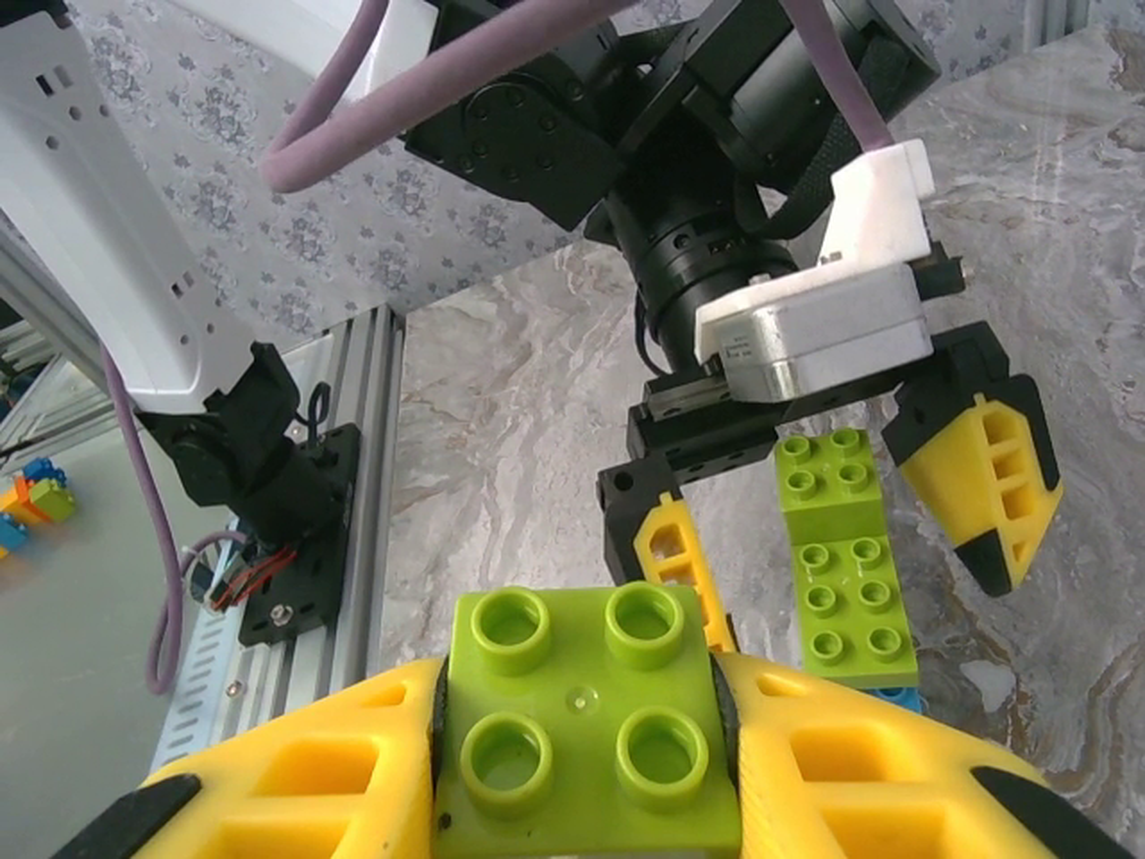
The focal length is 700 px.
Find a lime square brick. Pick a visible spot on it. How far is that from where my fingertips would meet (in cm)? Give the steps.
Where the fingertips would meet: at (582, 694), depth ~ 9.3 cm
Lime square brick: at (848, 598), depth ~ 21.8 cm
Forward = object depth - fingertip depth = 21.8 - 9.3 = 12.5 cm
Right of the fingertips ~ 8.5 cm
Down from the fingertips ~ 1.7 cm
Straight-line distance = sqrt(forward**2 + right**2 + down**2) = sqrt(12.5**2 + 8.5**2 + 1.7**2) = 15.2 cm
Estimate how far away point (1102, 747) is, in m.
0.255
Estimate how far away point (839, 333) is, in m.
0.166
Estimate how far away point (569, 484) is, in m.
0.457
